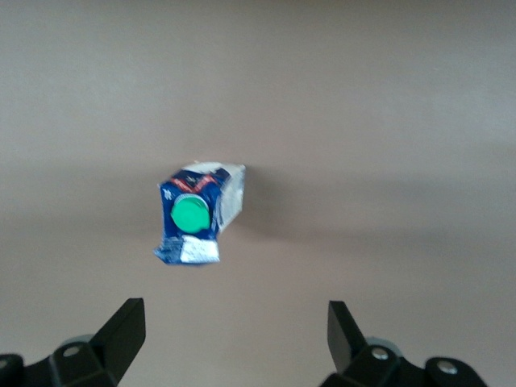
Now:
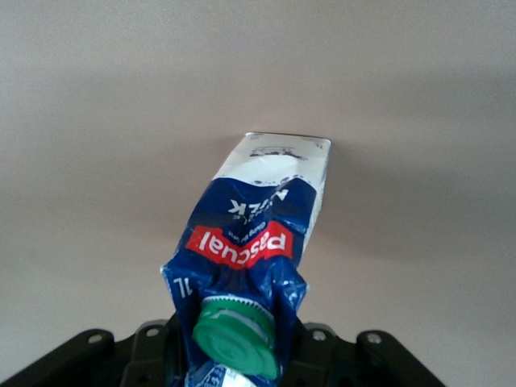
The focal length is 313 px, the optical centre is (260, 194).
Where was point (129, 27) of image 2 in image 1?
[136, 106]
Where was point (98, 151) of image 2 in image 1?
[103, 179]
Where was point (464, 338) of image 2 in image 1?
[348, 305]
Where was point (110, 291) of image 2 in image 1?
[93, 292]
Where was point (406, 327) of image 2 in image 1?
[312, 301]
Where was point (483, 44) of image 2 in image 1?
[324, 122]
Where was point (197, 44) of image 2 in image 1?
[177, 116]
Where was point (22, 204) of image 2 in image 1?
[33, 220]
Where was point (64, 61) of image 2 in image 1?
[91, 123]
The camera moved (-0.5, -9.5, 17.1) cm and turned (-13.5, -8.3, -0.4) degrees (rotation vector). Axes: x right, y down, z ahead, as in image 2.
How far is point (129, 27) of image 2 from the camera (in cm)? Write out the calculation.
In image 1: (136, 106)
Lens distortion: small
Without the rotation = (136, 106) rotated by (13.5, 8.3, 0.4) degrees = (178, 25)
Disparity in x = 178 - 129 = 49 px
Pixels from centre = 178 - 260 = -82 px
Depth = (focal length * move right - pixels from centre * move ahead) / disparity = (313 * (-0.5) - (-82) * 17.1) / 49 = (-156.5 - (-1402.2)) / 49 = 1245.7 / 49 = 25.4 cm
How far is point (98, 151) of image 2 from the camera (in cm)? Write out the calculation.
In image 1: (103, 179)
Lens distortion: small
Without the rotation = (103, 179) rotated by (13.5, 8.3, 0.4) degrees = (152, 105)
Disparity in x = 152 - 98 = 54 px
Pixels from centre = 152 - 260 = -108 px
Depth = (focal length * move right - pixels from centre * move ahead) / disparity = (313 * (-0.5) - (-108) * 17.1) / 54 = (-156.5 - (-1846.8)) / 54 = 1690.3 / 54 = 31.3 cm
